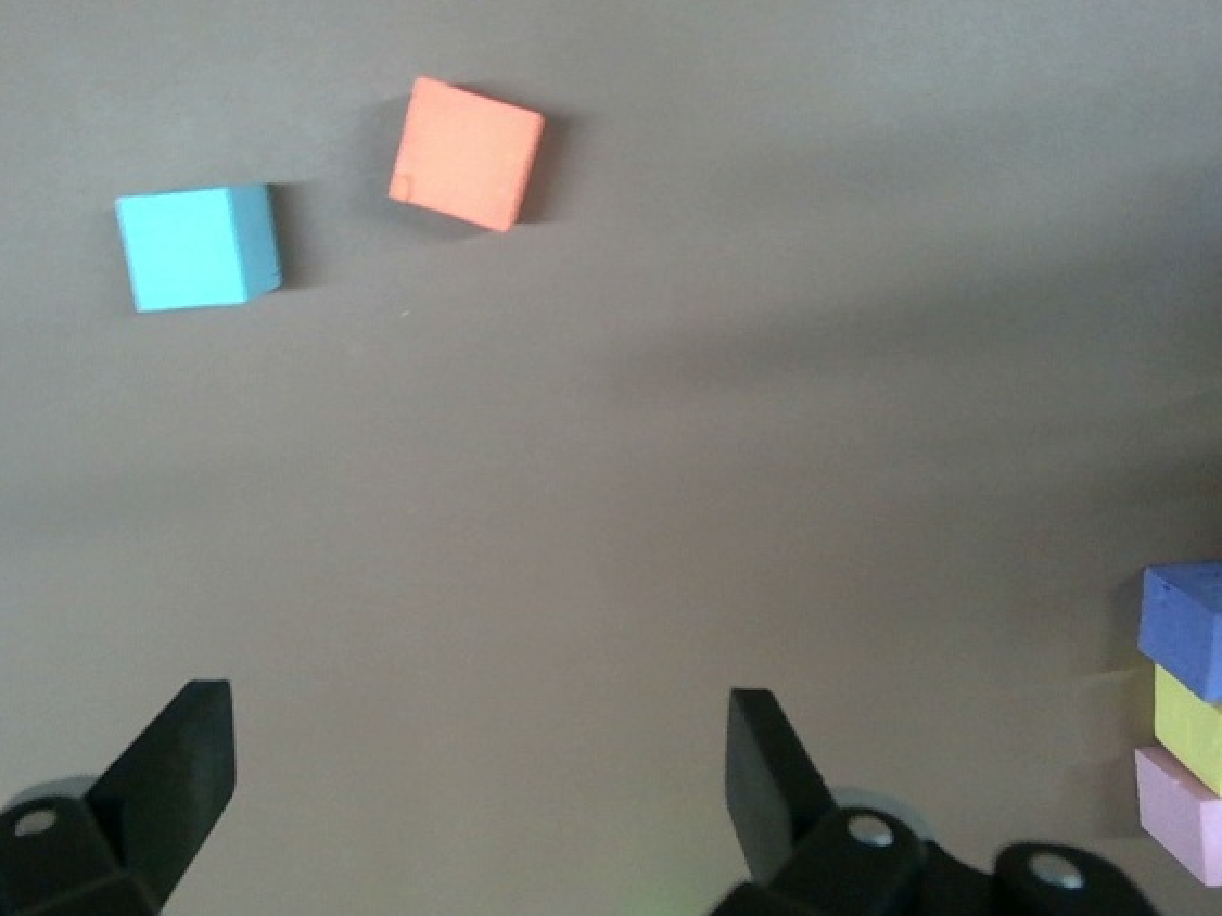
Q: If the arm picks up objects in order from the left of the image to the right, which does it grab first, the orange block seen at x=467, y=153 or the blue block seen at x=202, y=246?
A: the blue block
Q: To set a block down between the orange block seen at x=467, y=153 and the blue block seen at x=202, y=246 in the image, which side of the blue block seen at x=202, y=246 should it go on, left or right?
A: right
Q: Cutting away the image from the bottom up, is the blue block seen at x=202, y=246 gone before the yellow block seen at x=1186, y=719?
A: no
